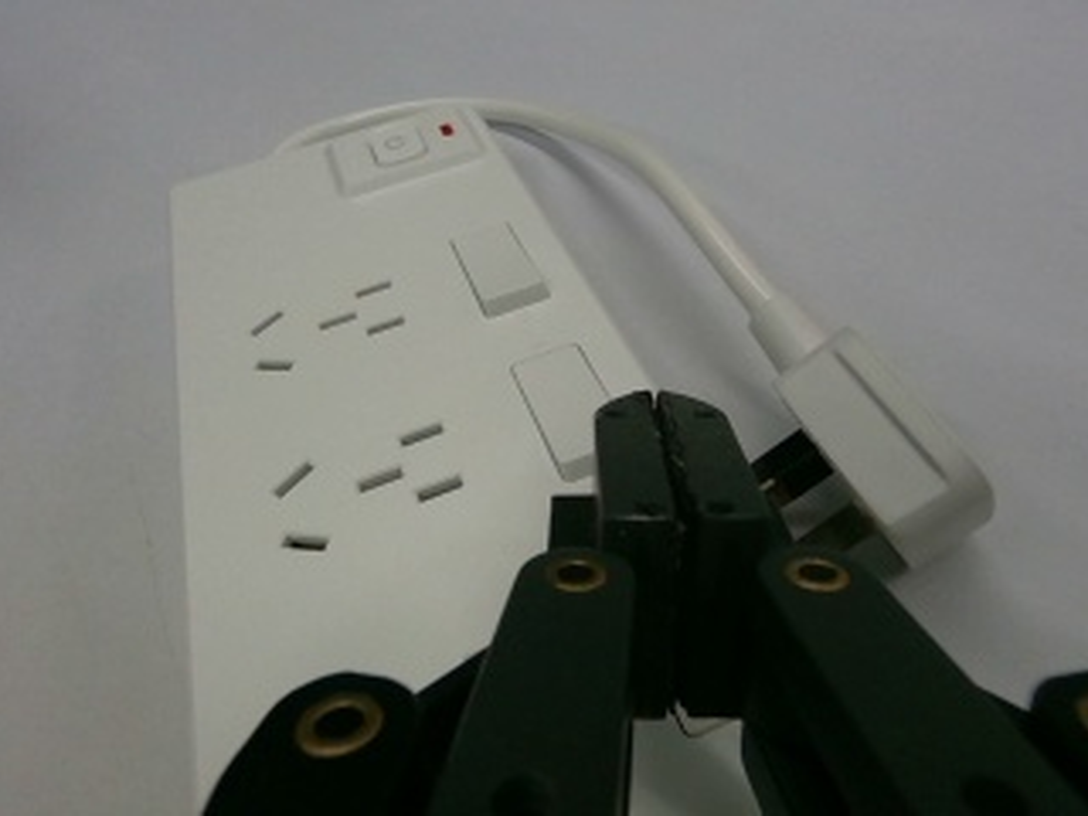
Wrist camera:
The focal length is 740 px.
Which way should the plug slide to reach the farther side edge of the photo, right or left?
Left
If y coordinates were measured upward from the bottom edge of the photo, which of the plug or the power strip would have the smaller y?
The plug
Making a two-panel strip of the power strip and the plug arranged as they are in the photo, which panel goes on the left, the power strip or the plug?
The power strip
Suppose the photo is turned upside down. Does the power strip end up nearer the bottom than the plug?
Yes
